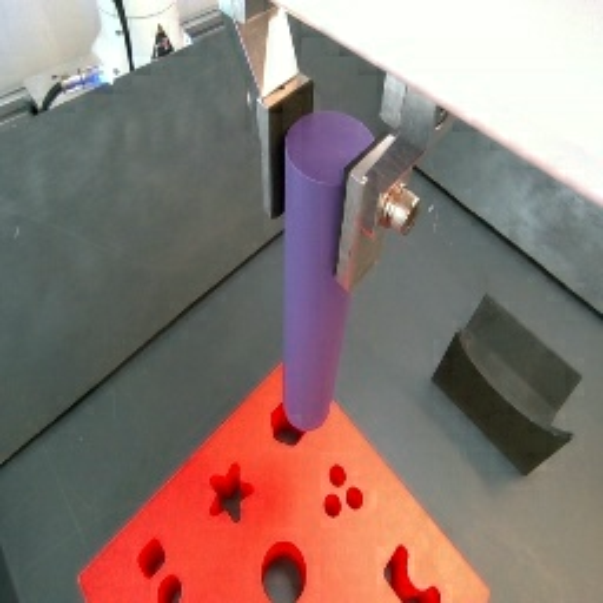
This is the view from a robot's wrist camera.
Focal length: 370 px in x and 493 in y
Prompt: Is there a red board in view? Reply YES or NO.
Response: YES

